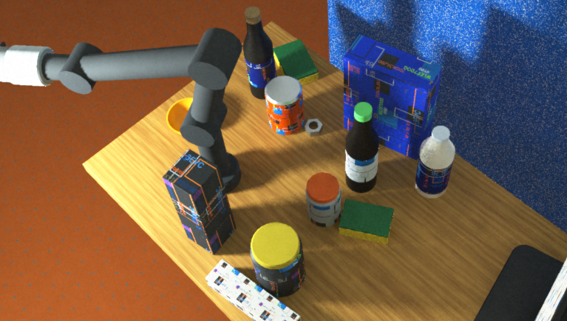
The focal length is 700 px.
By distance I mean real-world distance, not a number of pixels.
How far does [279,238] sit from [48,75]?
1.714 feet

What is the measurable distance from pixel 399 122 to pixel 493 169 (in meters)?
0.475

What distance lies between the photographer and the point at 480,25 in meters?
1.396

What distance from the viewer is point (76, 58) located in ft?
4.130

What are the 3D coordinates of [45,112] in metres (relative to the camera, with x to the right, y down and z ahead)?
(-0.884, -0.180, 2.600)

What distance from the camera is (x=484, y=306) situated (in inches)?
47.62

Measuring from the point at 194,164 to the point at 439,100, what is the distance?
0.747 meters

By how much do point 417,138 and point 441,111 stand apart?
15.62 inches

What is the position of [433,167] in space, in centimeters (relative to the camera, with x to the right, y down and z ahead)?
(26.7, 1.2, 125.0)

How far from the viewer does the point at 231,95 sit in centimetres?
151.2

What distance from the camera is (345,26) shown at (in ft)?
5.836

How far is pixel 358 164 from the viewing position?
1275 mm

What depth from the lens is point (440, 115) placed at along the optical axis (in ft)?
5.621

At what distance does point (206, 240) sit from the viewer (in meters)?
1.267

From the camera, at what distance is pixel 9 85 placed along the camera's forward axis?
105.67 inches

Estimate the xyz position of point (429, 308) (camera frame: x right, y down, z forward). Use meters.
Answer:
(0.255, 0.258, 1.225)

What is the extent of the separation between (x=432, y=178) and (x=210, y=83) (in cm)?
46.1

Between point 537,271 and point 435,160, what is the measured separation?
0.263 meters
